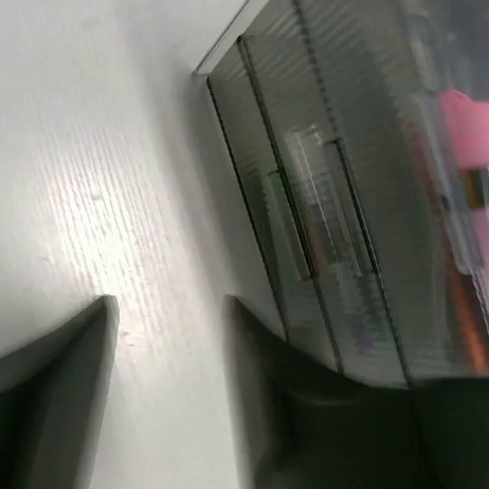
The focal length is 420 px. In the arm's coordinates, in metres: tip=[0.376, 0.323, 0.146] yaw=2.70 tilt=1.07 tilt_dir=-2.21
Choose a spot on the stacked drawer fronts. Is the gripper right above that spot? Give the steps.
Stacked drawer fronts: at (313, 212)
Spot straight below the gripper: (109, 312)
Error right in the image ≈ 0.096 m
Error up in the image ≈ 0.055 m
Image right, in the arm's axes = (cos(yaw), sin(yaw)) = (cos(2.70), sin(2.70)) = (-0.904, 0.427)
Image up, in the arm's axes = (-sin(yaw), cos(yaw)) = (-0.427, -0.904)
Move = error right · image right + error up · image up = 0.096 · (-0.904, 0.427) + 0.055 · (-0.427, -0.904) = (-0.110, -0.009) m
Target = tip + move = (0.376, 0.323) + (-0.110, -0.009) = (0.266, 0.314) m
Length of the move = √((-0.110)² + (-0.009)²) = 0.110 m
Lined up (within 0.02 m)? 0.110 ≥ 0.02, so no
